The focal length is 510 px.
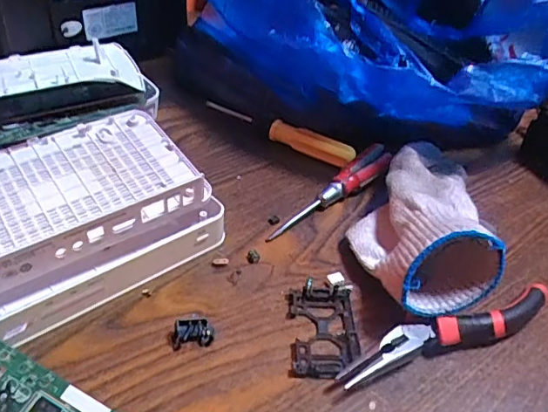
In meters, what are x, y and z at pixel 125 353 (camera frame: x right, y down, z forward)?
(-0.085, 0.084, 0.291)

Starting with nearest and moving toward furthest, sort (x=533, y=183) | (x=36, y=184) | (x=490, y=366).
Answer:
(x=490, y=366) → (x=36, y=184) → (x=533, y=183)

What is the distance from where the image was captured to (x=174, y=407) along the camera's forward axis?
269mm

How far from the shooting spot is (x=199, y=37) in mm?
498

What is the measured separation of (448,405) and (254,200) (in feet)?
0.660

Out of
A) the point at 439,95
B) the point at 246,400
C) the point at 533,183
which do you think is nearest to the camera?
the point at 246,400

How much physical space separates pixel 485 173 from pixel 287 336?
25.0 cm

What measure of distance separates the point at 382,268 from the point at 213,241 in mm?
114

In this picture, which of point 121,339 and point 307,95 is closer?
point 121,339

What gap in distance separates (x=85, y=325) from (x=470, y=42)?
15.97 inches

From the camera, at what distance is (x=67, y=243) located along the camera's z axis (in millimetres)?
303

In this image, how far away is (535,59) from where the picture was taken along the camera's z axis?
15.25 inches

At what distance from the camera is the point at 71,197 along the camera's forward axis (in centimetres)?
34.5

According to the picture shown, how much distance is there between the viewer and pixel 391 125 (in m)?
0.442

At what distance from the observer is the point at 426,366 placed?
0.299m

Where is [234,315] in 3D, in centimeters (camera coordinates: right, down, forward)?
(-2.4, 6.8, 31.8)

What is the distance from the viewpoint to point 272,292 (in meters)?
0.333

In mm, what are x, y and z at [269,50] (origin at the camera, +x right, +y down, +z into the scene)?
(-4, -131, 433)

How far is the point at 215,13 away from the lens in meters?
0.471

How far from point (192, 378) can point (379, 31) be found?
12.06 inches

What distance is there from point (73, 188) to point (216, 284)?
11.8 centimetres

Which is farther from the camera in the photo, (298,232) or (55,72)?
(55,72)

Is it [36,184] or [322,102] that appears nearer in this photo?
[36,184]
